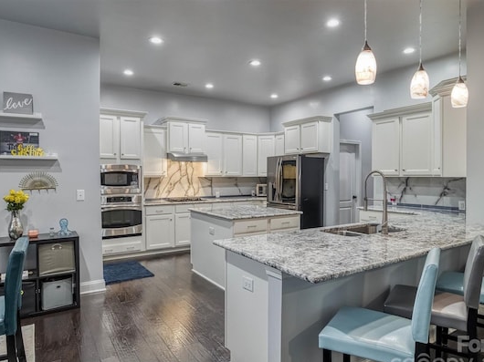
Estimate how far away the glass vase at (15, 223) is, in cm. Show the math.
Edge pixels: (16, 210), (15, 239)
Actual span ≈ 28.7 cm
Span in pixels = √((16 - 15)² + (239 - 210)²) = 29 px
Focal length ≈ 330 px
Distance = focal length · actual span / span in pixels = 330 · 28.7 / 29 = 326.6 cm
